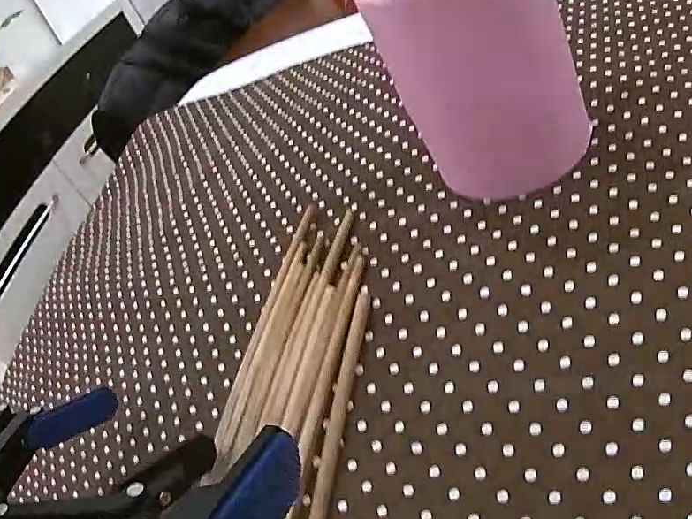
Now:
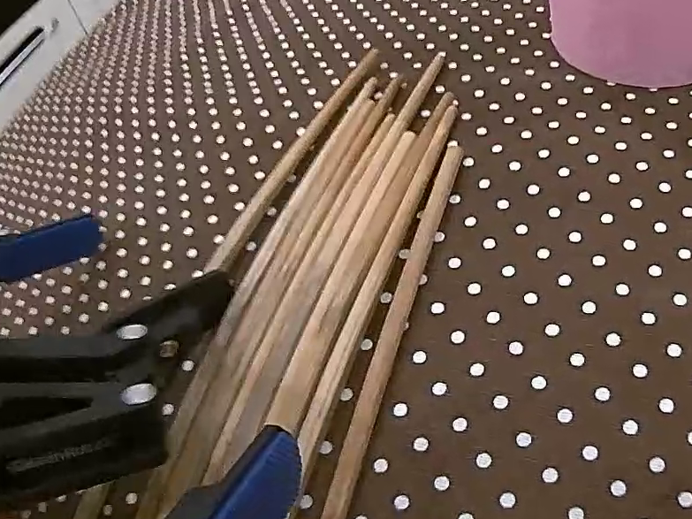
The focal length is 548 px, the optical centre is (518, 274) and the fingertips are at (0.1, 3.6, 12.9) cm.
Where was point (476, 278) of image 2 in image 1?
[386, 397]
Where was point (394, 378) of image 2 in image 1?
[336, 487]
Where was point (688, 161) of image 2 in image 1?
[547, 259]
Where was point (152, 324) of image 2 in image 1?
[148, 482]
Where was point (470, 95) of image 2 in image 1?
[377, 240]
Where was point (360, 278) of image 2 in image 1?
[304, 413]
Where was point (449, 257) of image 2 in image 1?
[367, 384]
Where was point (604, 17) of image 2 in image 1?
[464, 150]
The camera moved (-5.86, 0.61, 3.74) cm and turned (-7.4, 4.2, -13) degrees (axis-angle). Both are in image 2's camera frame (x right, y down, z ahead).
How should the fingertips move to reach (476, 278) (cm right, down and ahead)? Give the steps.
In image 1: (386, 397)
Lens distortion: small
Without the rotation = (386, 397) rotated by (7.4, -4.2, 13) degrees = (329, 290)
Parallax in x = 329 - 476 = -147 px
Pixels from centre = 329 - 518 = -189 px
Depth = (focal length * move right - pixels from centre * move ahead) / parallax = (548 * (-5.86) - (-189) * 3.74) / (-147) = (-3211.28 - (-706.86)) / (-147) = -2504.42 / (-147) = 17.0 cm
Right of the camera = (x - centre x) * depth / focal length = (476 - 518) * 17.0 / 548 = -1.3 cm
Down from the camera = (y - centre y) * depth / focal length = (278 - 274) * 17.0 / 548 = 0.1 cm
Offset = (right, down, depth) - fingertips = (-1.3, 0.1, 17.0) - (0.1, 3.6, 12.9) = (-1.4, -3.5, 4.1) cm
Between the fingers? no
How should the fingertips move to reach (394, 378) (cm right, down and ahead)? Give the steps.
In image 1: (336, 487)
Lens distortion: too large to triangulate
Depth by eye ~ 14.5 cm
Right of the camera ~ -3.4 cm
Down from the camera ~ 2.9 cm
Offset = (right, down, depth) - fingertips = (-3.4, 2.9, 14.5) - (0.1, 3.6, 12.9) = (-3.5, -0.7, 1.6) cm
Between the fingers? no
